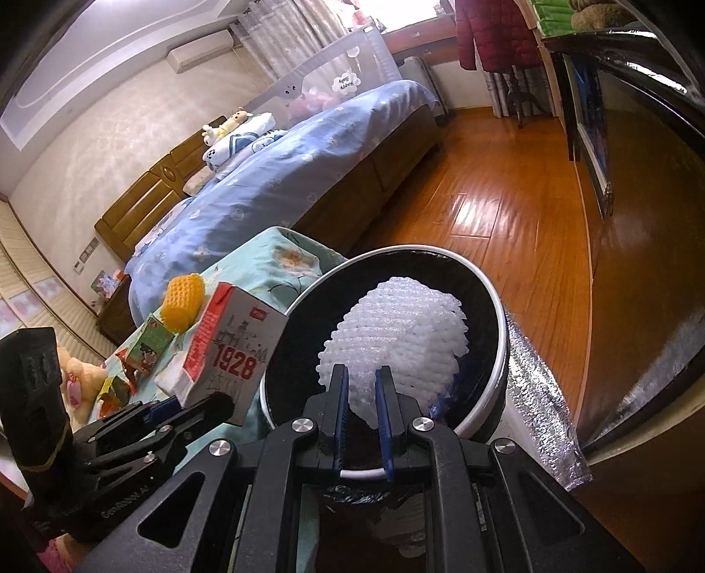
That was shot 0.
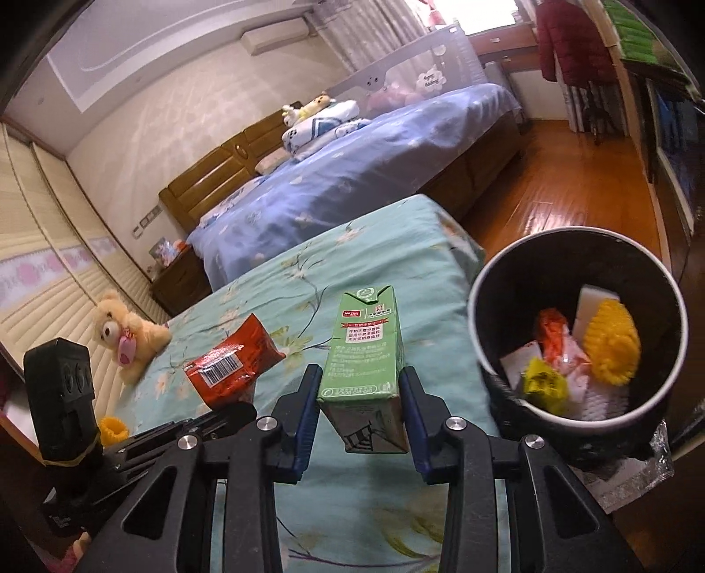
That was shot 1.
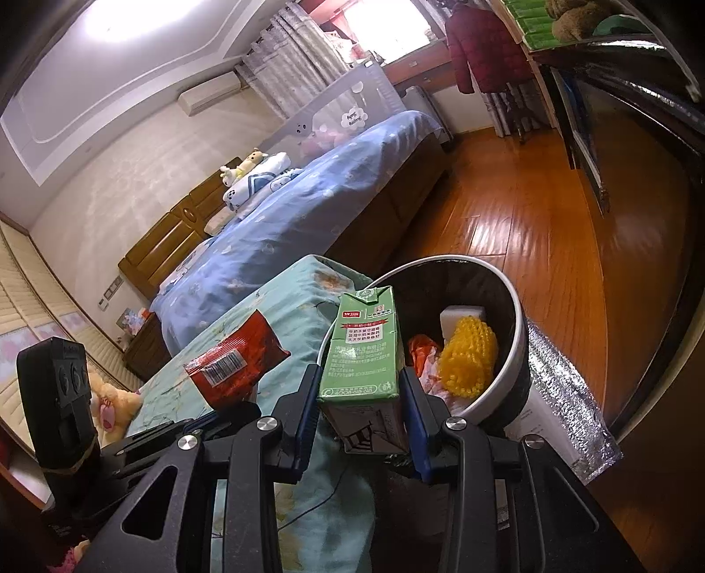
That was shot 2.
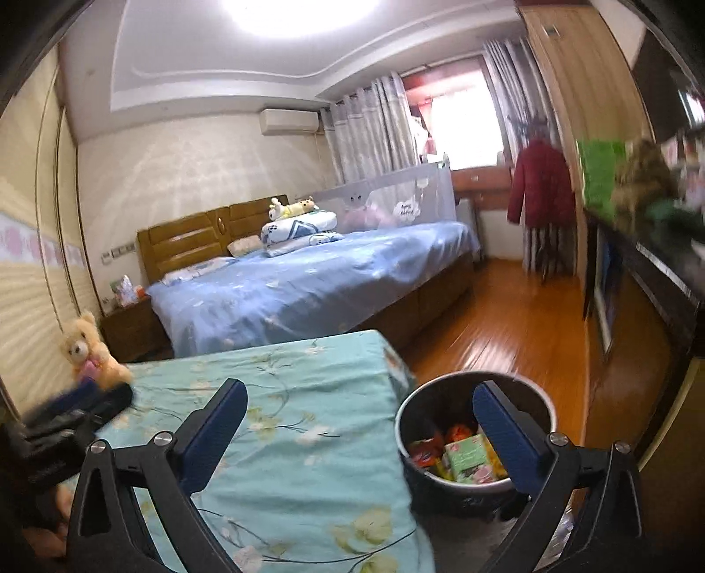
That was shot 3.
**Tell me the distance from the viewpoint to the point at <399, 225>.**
212.6 centimeters.

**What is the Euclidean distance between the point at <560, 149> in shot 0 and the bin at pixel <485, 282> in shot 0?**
152.1 centimeters.

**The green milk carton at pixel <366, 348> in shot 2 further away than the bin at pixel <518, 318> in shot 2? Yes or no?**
No.

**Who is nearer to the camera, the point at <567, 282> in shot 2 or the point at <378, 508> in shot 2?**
The point at <378, 508> in shot 2.

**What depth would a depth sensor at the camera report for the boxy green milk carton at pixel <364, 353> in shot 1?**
11.8 centimeters.

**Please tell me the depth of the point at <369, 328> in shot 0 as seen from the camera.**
13.8 centimeters.

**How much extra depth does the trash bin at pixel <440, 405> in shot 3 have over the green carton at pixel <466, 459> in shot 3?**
9.2 centimeters.

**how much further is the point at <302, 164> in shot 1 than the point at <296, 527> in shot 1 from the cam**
121.7 centimeters.

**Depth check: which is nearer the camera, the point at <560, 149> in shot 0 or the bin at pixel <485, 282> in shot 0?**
The bin at pixel <485, 282> in shot 0.

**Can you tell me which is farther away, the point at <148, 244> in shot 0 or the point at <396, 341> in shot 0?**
The point at <148, 244> in shot 0.

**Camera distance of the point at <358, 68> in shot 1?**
215.7 centimeters.

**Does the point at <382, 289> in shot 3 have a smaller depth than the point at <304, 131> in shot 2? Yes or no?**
Yes.

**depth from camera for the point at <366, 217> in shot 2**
104.1 centimeters.

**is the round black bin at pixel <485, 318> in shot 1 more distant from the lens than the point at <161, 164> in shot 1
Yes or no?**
No.

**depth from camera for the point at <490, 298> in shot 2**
25.9 centimeters.

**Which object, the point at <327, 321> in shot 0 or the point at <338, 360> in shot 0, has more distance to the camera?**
The point at <327, 321> in shot 0.

